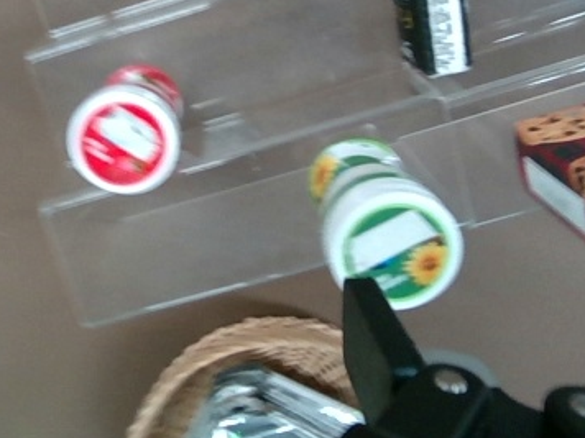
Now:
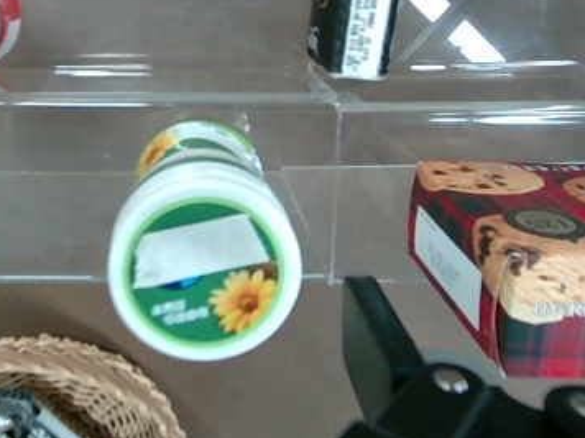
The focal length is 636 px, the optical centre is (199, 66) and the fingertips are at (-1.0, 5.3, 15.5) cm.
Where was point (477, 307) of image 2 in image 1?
out of view
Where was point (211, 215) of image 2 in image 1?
[390, 216]
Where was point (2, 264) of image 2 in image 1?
[231, 277]
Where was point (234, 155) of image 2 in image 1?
[382, 162]
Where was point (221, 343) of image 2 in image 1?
[420, 293]
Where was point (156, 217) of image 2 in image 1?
[355, 227]
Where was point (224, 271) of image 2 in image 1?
[408, 248]
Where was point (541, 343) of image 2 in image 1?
out of view
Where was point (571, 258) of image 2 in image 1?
out of view
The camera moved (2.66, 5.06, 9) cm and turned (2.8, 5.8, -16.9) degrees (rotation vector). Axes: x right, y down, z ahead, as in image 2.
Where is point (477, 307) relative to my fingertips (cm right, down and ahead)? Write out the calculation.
In image 1: out of view, so can't triangulate
Depth by eye ≈ 19.8 cm
Right of the camera = (x − centre x) × depth / focal length = (477 − 199) × 19.8 / 636 = 8.7 cm
Down from the camera = (y − centre y) × depth / focal length = (307 − 66) × 19.8 / 636 = 7.5 cm
Offset = (right, down, depth) − fingertips = (8.7, 7.5, 19.8) − (-1.0, 5.3, 15.5) = (9.7, 2.2, 4.3) cm
Would closing now pinch that exact spot? no
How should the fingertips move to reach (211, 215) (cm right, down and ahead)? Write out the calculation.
In image 1: (390, 216)
Lens distortion: small
Corrected for the turn = (390, 216) rotated by (-2.8, -5.8, 16.9) degrees = (269, 285)
Disparity in y = 285 − 215 = 70 px
Pixels from centre = 285 − 66 = 219 px
Depth = (focal length × move down − pixels from centre × move ahead) / disparity = (636 × 5.06 − 219 × 9) / 70 = (3218.16 − 1971) / 70 = 1247.16 / 70 = 17.8 cm
Right of the camera = (x − centre x) × depth / focal length = (211 − 199) × 17.8 / 636 = 0.3 cm
Down from the camera = (y − centre y) × depth / focal length = (215 − 66) × 17.8 / 636 = 4.2 cm
Offset = (right, down, depth) − fingertips = (0.3, 4.2, 17.8) − (-1.0, 5.3, 15.5) = (1.3, -1.1, 2.3) cm
Would closing now pinch that exact spot? no
